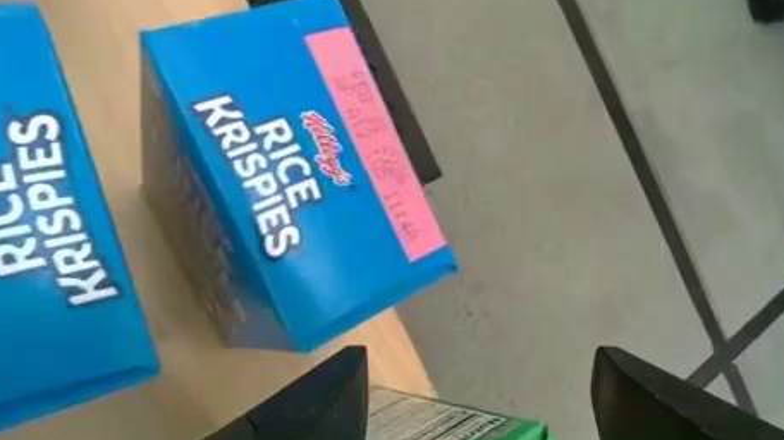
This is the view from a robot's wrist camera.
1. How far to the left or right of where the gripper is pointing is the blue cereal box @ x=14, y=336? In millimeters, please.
I'd say 79 mm to the left.
